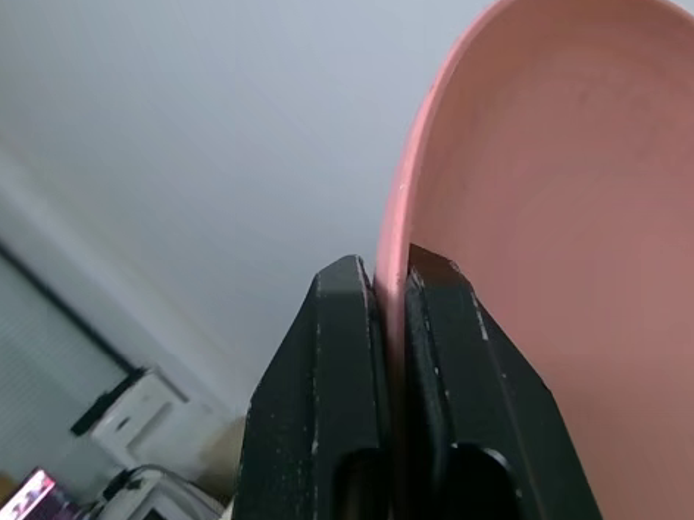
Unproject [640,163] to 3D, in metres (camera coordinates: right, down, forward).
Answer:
(0.085, -0.028, 0.169)

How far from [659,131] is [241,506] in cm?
16.6

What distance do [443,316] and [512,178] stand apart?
0.071 metres

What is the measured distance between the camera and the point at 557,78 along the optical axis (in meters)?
0.147

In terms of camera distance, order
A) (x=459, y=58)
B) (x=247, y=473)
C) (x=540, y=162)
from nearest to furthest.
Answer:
(x=247, y=473) < (x=459, y=58) < (x=540, y=162)

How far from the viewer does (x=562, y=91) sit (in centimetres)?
14.9

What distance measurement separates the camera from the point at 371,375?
66 mm

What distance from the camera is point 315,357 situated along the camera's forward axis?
69 millimetres

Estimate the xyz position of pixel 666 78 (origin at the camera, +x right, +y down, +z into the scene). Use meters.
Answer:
(0.093, -0.053, 0.170)

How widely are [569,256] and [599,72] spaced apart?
0.177 feet

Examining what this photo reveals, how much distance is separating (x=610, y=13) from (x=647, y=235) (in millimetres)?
62

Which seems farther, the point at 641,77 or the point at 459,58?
the point at 641,77

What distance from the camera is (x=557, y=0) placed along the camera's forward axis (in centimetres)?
13.3

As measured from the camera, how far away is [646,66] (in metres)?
0.165

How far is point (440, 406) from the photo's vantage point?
6.4 centimetres

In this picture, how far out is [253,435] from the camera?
0.062m

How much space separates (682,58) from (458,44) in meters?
0.103

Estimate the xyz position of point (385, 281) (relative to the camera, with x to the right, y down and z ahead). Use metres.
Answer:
(0.005, 0.003, 0.081)

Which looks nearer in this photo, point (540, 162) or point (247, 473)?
point (247, 473)

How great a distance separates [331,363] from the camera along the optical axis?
0.067 m

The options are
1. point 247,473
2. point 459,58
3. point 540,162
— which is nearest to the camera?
point 247,473
